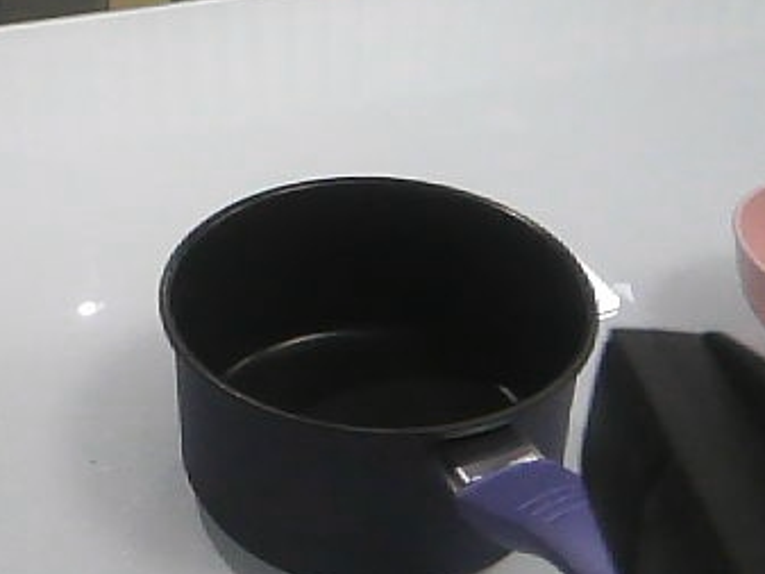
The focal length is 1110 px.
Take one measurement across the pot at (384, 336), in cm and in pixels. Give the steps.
True size: about 14.9 cm
Edge pixels: (181, 446), (571, 400)
Size in pixels = sqrt((571 - 181)^2 + (446 - 400)^2) = 393 px
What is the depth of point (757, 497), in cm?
8.4
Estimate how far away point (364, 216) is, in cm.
50.8
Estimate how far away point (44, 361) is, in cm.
53.1
